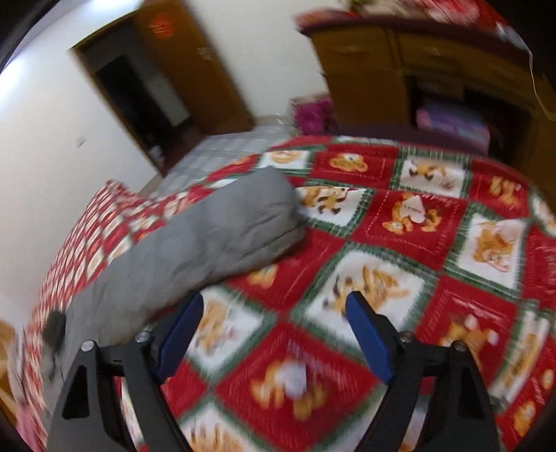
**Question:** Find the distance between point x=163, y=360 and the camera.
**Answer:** 65 mm.

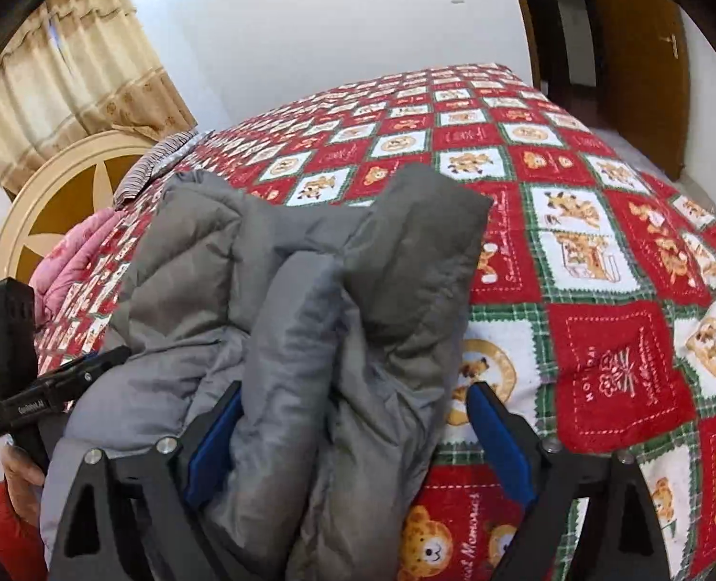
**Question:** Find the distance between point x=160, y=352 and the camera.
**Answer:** 154 mm.

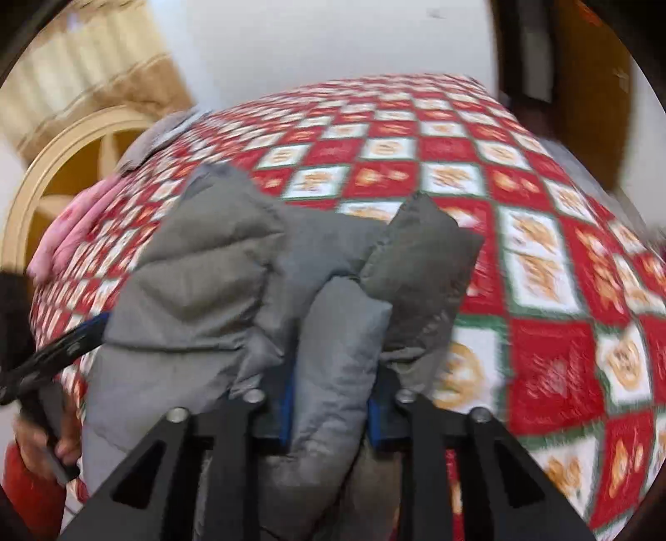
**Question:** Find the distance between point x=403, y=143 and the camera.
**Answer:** 364 mm.

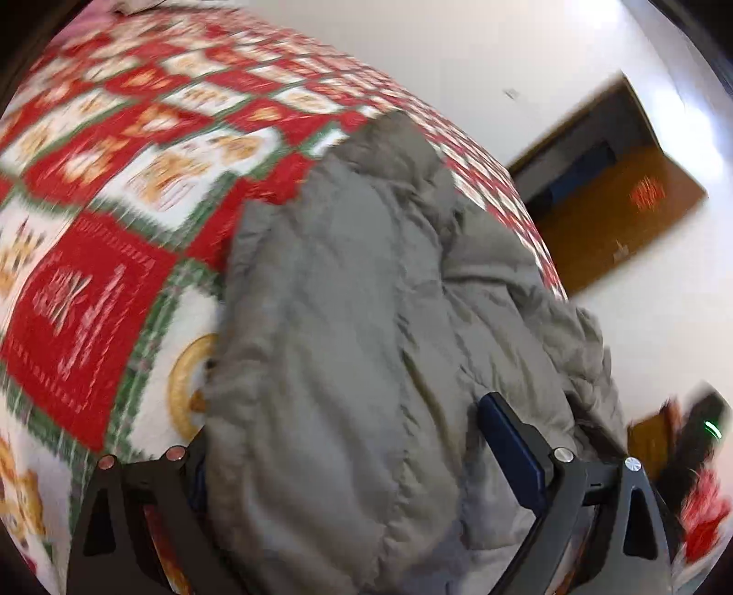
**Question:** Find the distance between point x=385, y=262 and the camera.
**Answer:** 120 mm.

